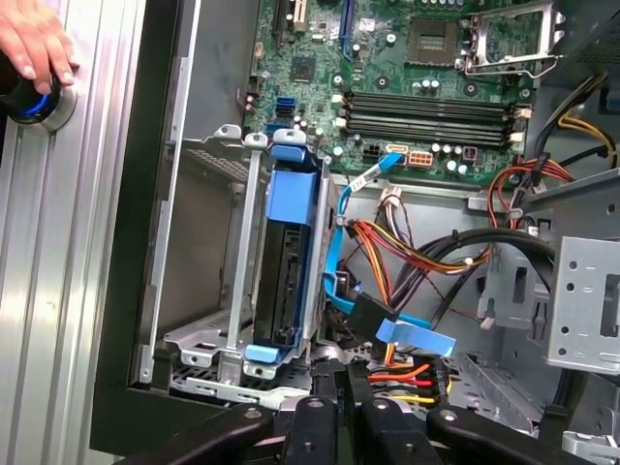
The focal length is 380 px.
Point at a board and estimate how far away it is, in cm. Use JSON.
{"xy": [306, 68], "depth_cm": 34.4}
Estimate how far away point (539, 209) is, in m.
0.282
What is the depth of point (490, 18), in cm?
31.7
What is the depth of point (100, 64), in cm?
39.3
